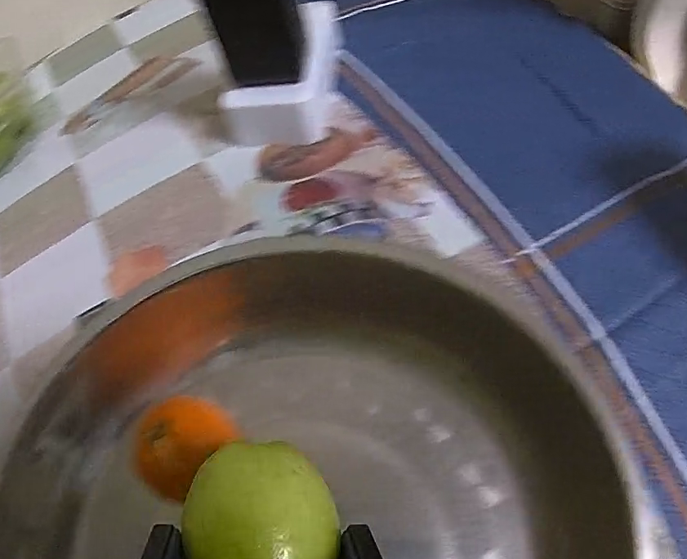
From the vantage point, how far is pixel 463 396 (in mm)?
174

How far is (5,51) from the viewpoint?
1.030 feet

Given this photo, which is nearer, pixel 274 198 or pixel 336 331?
pixel 336 331

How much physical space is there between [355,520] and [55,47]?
460mm

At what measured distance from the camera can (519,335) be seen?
0.160 meters

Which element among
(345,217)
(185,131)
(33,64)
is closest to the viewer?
(345,217)

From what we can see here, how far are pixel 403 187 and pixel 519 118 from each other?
89 millimetres

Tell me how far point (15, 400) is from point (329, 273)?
0.158 metres

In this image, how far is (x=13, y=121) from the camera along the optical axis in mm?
277

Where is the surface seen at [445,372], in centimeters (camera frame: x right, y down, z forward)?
(3.8, 3.2, 17.8)

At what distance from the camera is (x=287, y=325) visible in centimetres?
19.2

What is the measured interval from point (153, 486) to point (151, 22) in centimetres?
37.9

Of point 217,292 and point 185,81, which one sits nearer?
point 217,292

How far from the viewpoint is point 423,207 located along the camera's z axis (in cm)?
22.7

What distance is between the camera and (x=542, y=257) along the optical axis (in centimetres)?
20.9

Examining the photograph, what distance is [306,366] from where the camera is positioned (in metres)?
0.188

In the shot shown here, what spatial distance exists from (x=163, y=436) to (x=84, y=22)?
1.352ft

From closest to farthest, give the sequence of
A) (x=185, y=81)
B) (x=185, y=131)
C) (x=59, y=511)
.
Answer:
(x=59, y=511) < (x=185, y=131) < (x=185, y=81)

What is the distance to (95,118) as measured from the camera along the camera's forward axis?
11.88 inches

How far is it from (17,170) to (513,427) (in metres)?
0.332

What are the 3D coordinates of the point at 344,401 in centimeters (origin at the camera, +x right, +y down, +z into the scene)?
(0.1, 4.5, 18.1)

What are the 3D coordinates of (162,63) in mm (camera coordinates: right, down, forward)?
(-121, -165, 326)

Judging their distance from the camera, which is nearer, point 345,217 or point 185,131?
point 345,217
